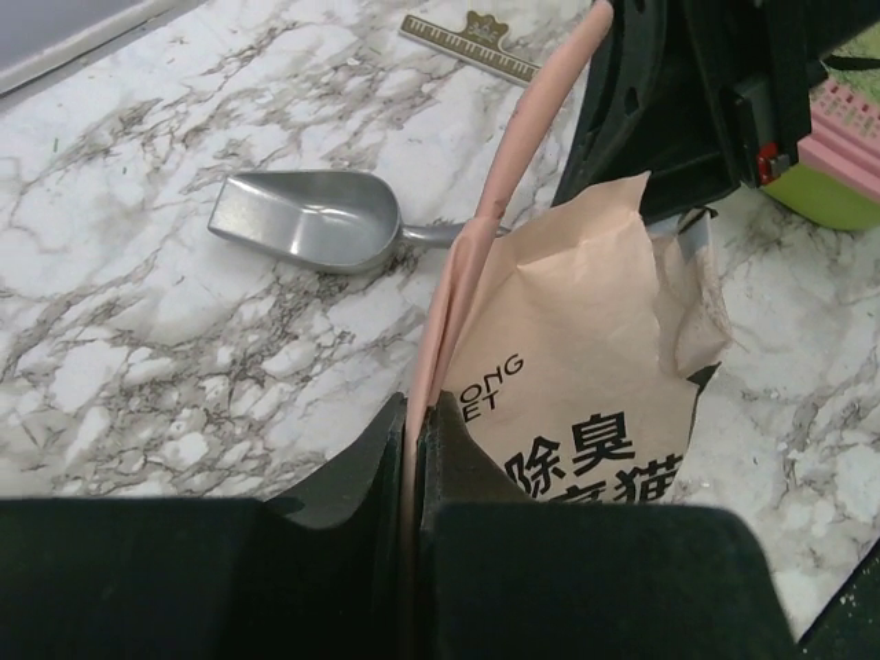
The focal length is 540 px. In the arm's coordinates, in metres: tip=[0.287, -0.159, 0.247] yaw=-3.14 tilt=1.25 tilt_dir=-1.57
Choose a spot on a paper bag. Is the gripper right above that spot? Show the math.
Paper bag: at (594, 319)
Where the gripper would land: (418, 404)
Gap right in the picture: about 0.052 m
Gap up in the picture: about 0.026 m
Picture right, in the arm's axes = (cos(yaw), sin(yaw)) = (cos(-3.14), sin(-3.14)) = (-1.000, -0.002)
Picture up, in the arm's axes = (-sin(yaw), cos(yaw)) = (0.002, -1.000)
Move = gap right * picture right + gap up * picture up = 0.052 * (-1.000, -0.002) + 0.026 * (0.002, -1.000) = (-0.052, -0.026) m
Target = tip + move = (0.287, -0.159) + (-0.052, -0.026) = (0.235, -0.185) m
Length of the move = sqrt((-0.052)^2 + (-0.026)^2) = 0.058 m
Lined up (within 0.02 m)? 0.058 >= 0.02, so no
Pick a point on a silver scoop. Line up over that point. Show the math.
Silver scoop: at (332, 220)
Where the gripper would land: (418, 404)
Gap right in the picture: about -0.076 m
Gap up in the picture: about 0.206 m
Picture right, in the arm's axes = (cos(yaw), sin(yaw)) = (cos(-3.14), sin(-3.14)) = (-1.000, -0.002)
Picture up, in the arm's axes = (-sin(yaw), cos(yaw)) = (0.002, -1.000)
Move = gap right * picture right + gap up * picture up = -0.076 * (-1.000, -0.002) + 0.206 * (0.002, -1.000) = (0.076, -0.206) m
Target = tip + move = (0.287, -0.159) + (0.076, -0.206) = (0.363, -0.365) m
Length of the move = sqrt(0.076^2 + (-0.206)^2) = 0.220 m
Lined up before moving (within 0.02 m)? 0.220 >= 0.02, so no
